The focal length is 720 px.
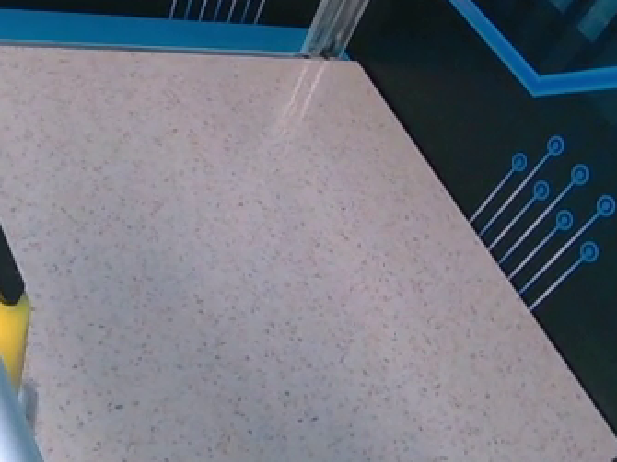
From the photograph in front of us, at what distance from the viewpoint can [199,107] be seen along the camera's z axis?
0.72 metres

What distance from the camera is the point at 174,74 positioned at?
0.74 metres

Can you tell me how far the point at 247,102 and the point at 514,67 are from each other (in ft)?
0.87

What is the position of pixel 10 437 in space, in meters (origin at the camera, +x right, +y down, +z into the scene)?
(-0.044, 0.030, 0.102)

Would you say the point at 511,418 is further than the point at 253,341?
Yes

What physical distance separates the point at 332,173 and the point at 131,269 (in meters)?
0.25

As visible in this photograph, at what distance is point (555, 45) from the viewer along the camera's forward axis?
66.8cm

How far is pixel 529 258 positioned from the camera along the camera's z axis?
27.56 inches

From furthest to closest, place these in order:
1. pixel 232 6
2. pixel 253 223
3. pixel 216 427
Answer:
pixel 232 6, pixel 253 223, pixel 216 427

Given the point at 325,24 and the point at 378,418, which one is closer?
the point at 378,418

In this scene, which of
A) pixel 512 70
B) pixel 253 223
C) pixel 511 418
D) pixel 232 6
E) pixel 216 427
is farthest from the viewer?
pixel 232 6

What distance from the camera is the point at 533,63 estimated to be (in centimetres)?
68.8

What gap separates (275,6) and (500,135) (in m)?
0.33

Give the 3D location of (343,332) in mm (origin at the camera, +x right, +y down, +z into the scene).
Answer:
(27, 82, 592)

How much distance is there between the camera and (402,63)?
0.84m

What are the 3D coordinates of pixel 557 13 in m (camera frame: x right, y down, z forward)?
(0.222, -0.195, 0.665)

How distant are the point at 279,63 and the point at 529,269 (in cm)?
35.7

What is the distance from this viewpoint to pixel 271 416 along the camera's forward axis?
0.51 m

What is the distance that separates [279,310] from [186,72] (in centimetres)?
30.5

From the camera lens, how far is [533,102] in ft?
2.26

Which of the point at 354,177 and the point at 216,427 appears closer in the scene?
the point at 216,427

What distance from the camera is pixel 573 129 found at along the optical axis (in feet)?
2.15

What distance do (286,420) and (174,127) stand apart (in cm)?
31.0
